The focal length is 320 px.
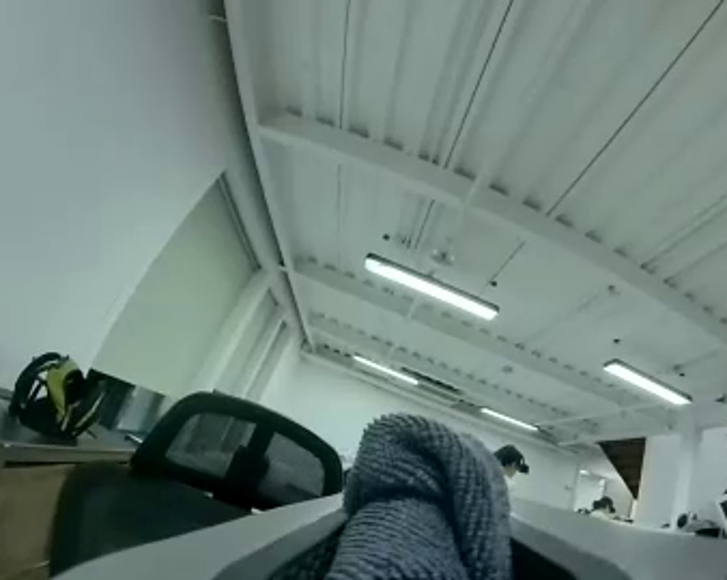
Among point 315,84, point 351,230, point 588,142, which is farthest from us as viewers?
point 351,230

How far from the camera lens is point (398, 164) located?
200.8 centimetres

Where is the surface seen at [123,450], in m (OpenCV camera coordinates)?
(-1.146, 0.699, 1.255)

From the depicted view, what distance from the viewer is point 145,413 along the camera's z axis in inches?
111.76

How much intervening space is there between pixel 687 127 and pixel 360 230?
2512 millimetres

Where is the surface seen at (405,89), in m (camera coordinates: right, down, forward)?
(0.209, -1.153, 1.728)

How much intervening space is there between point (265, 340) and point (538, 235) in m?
3.60

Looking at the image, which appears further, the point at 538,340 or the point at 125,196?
the point at 538,340

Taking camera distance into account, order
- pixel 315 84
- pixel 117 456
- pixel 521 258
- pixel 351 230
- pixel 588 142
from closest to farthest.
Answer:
1. pixel 117 456
2. pixel 588 142
3. pixel 315 84
4. pixel 521 258
5. pixel 351 230

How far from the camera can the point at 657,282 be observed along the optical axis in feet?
5.82

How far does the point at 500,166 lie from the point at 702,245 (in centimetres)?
143.7

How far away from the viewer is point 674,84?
0.98 metres

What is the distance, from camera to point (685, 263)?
160.0cm

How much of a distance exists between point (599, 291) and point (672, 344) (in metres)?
1.08

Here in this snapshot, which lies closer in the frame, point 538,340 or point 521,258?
point 521,258

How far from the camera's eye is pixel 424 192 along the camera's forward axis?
2.01m

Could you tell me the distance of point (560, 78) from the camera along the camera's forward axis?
1280 millimetres

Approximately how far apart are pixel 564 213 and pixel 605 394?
111.93 inches

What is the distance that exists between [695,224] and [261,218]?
11.178ft

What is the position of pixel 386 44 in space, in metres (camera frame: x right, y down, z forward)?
(0.082, -1.313, 1.547)

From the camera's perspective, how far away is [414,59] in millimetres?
1558

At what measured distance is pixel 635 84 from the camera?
109.4 cm

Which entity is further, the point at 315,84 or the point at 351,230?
the point at 351,230
